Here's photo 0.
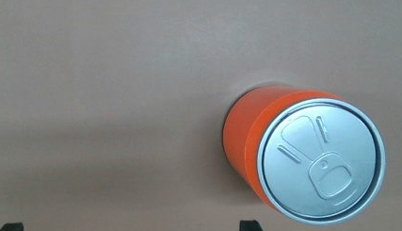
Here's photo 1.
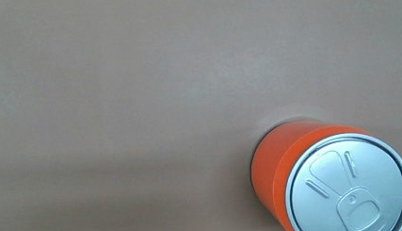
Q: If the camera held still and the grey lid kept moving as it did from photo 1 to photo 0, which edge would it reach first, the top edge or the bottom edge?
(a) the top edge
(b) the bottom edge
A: (a)
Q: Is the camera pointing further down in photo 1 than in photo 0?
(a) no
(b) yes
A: (a)
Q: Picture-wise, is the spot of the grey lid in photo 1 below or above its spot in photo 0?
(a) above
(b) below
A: (b)
